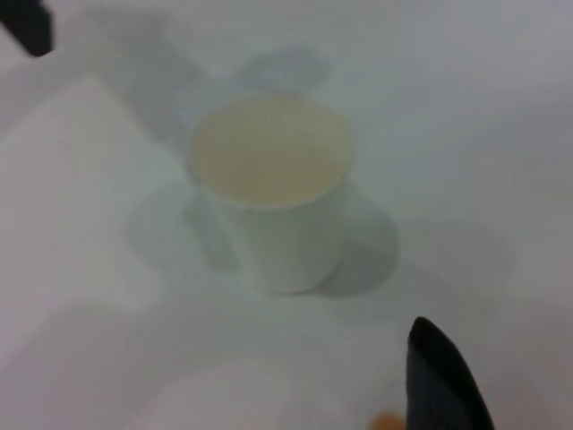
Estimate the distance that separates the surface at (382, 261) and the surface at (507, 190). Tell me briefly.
8.8 cm
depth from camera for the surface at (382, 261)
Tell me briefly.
That's 29.3 cm.
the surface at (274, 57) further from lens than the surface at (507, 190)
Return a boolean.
True
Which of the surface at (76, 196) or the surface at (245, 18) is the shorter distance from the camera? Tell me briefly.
That's the surface at (76, 196).
